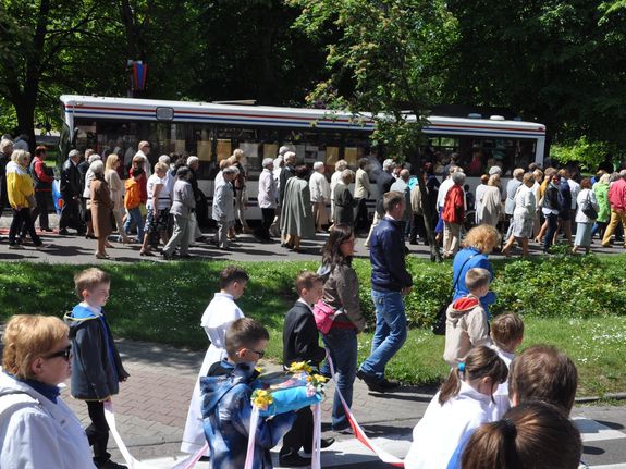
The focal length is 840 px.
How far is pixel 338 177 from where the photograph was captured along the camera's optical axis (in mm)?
17559

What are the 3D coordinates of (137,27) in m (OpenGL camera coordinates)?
(-6.15, 7.26, -29.40)

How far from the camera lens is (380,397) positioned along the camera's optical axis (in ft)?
27.9

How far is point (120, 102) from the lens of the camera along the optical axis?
64.5 feet

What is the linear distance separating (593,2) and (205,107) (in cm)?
1413

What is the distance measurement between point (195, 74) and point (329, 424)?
2734 centimetres

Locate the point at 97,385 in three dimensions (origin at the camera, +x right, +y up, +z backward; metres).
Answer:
(-1.56, -1.10, -6.07)

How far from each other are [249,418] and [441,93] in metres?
29.1

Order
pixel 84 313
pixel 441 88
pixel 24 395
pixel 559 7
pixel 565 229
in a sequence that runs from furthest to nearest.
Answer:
pixel 441 88 > pixel 559 7 > pixel 565 229 > pixel 84 313 > pixel 24 395

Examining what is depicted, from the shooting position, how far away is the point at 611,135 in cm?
2799

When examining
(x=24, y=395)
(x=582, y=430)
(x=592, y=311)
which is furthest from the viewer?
(x=592, y=311)

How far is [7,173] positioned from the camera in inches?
602

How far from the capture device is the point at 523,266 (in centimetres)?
1367

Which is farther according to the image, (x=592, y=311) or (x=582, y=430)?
(x=592, y=311)

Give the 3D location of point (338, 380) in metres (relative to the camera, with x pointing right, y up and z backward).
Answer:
(0.22, -1.29, -7.39)

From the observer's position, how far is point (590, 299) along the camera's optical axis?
40.5 ft

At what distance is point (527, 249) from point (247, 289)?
7831 mm

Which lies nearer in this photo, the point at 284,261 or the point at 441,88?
the point at 284,261

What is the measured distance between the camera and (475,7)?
96.8 feet

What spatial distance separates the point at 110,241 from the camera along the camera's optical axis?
17.6 meters

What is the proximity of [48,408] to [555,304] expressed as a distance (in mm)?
9734

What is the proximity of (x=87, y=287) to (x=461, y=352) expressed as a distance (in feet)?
9.87

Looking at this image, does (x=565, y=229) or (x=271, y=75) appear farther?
(x=271, y=75)
